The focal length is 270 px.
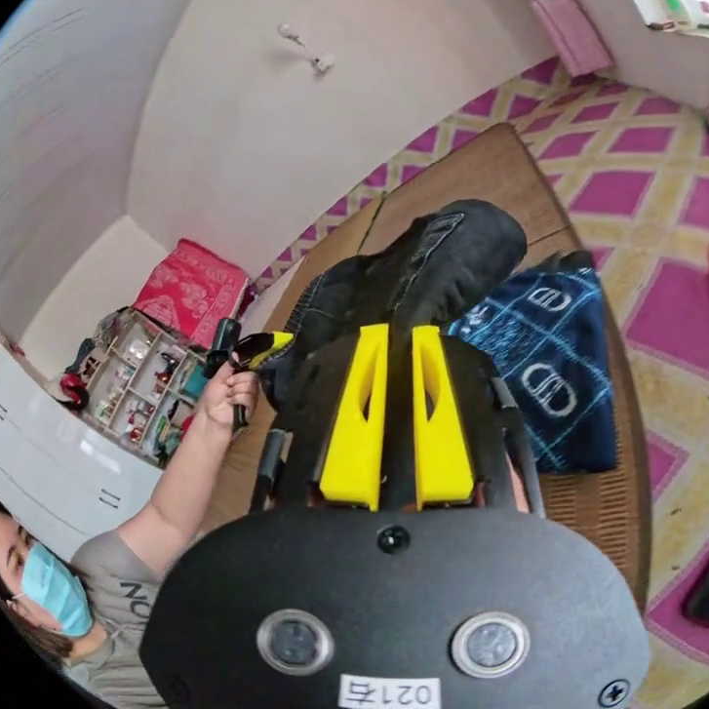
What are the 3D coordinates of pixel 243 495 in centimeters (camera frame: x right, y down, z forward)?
(-53.3, 65.6, 117.1)

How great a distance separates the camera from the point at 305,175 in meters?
2.55

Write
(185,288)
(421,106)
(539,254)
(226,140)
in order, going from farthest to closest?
(185,288) → (226,140) → (421,106) → (539,254)

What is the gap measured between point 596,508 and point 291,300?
2.56m

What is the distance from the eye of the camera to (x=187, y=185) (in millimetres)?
2926

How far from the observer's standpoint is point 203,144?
2.40 meters

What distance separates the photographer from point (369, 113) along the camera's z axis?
1.87 metres

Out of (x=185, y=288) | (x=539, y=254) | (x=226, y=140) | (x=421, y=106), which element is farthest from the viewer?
(x=185, y=288)

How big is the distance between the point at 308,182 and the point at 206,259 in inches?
88.12

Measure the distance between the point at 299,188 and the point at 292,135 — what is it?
0.62 m

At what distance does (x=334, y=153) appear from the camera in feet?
7.48

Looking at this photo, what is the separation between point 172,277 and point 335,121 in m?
3.16

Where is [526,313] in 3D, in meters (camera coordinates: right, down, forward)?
(0.353, -0.080, 0.494)

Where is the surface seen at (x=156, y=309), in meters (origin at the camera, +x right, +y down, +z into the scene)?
(-2.877, -0.554, 3.449)

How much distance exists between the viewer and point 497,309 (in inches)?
21.95

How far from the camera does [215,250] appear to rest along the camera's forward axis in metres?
3.86

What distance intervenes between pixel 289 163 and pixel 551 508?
3270 millimetres

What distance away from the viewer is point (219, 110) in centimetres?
203.0

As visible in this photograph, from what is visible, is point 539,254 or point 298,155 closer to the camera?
point 539,254

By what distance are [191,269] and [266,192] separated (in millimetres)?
1826

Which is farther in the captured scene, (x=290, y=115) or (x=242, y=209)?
(x=242, y=209)

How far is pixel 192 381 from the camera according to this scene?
4.01 meters

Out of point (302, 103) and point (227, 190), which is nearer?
point (302, 103)
